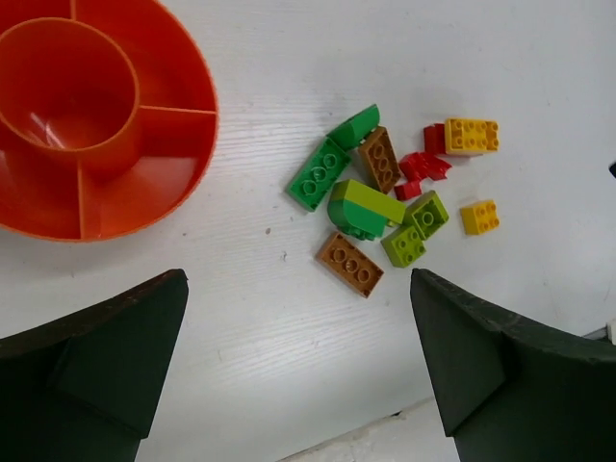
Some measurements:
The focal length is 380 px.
From the glossy round orange bowl at [110, 105], is the gripper toward the left or right edge of the image?
Answer: right
The curved green brick at [347, 135] is the target. Which way does the glossy round orange bowl at [110, 105] have to move in the image to reach it, right or left?
Answer: right
moving the gripper 10 centimeters forward: do the fingertips end up past the glossy round orange bowl at [110, 105]? Answer yes or no.
Answer: no
